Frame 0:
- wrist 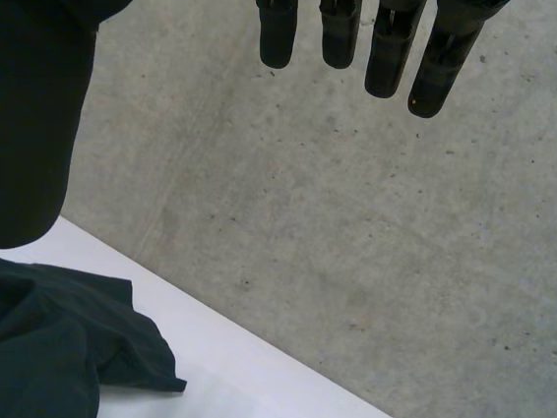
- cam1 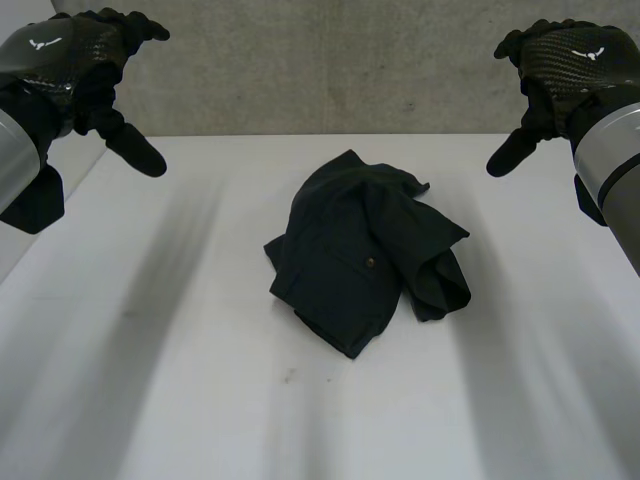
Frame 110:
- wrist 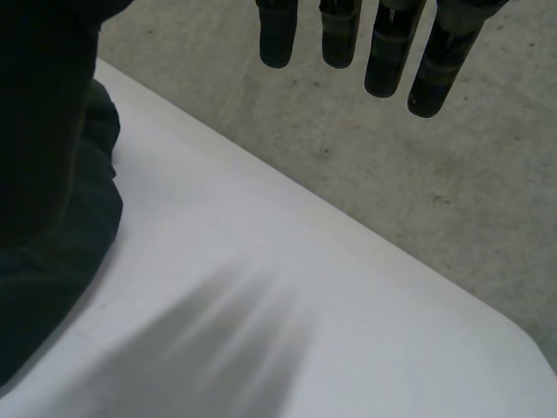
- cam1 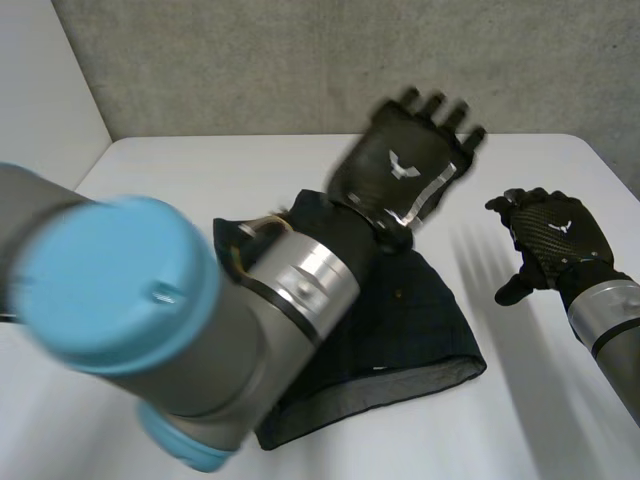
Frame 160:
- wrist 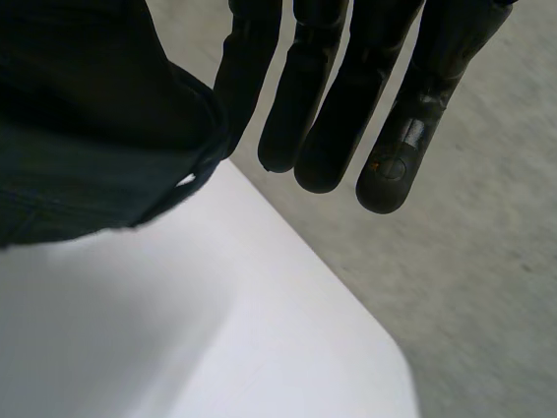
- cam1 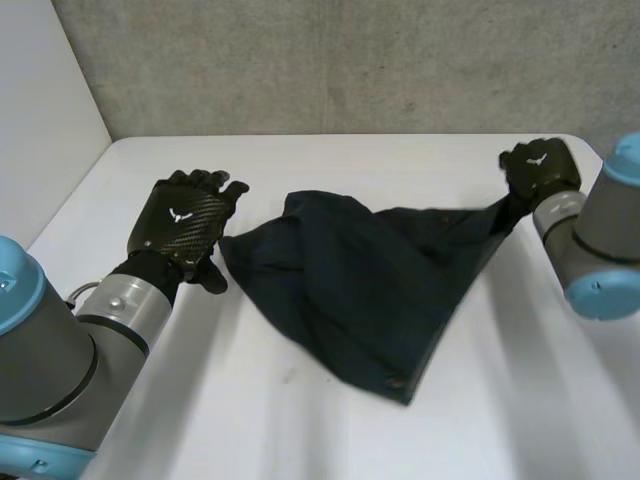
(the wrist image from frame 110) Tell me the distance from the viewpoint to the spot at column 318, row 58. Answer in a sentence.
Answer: It's roughly 66.3 centimeters from the lens.
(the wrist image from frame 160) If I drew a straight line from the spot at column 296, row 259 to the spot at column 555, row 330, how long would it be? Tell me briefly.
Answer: Looks like 37.4 centimeters.
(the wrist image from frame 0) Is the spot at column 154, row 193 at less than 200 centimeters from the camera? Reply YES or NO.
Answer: YES
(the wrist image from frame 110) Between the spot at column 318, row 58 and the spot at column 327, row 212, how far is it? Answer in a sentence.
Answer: That's roughly 26.6 centimeters.
